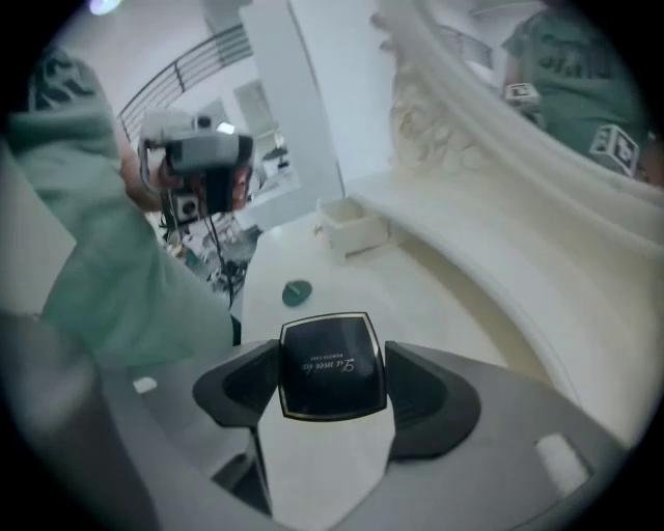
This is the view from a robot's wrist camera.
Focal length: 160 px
Query: Any idea how far pixel <433, 280> is from the worktop located at <415, 302> (mm)?
Result: 47 mm
Query: Camera-to-black square compact located at <330, 366> range (mm)?
Result: 92 mm
Query: What's the spatial distance between the black square compact located at <330, 366> and pixel <282, 306> (mm)?
Result: 171 mm
Query: Who's closer to the camera, pixel <250, 310> or pixel <433, 280>?
Result: pixel <433, 280>
Query: Depth to the small white drawer located at <353, 229>, please. Use mm.
Result: 250 mm
Query: Say the depth of the worktop located at <415, 302>. Use mm.
Result: 189 mm
Query: Compute the depth of pixel <393, 207> in camera coordinates. Use mm.
Result: 207 mm
Query: distance from the small white drawer located at <353, 229> to pixel <254, 338> (mm)?
Result: 230 mm
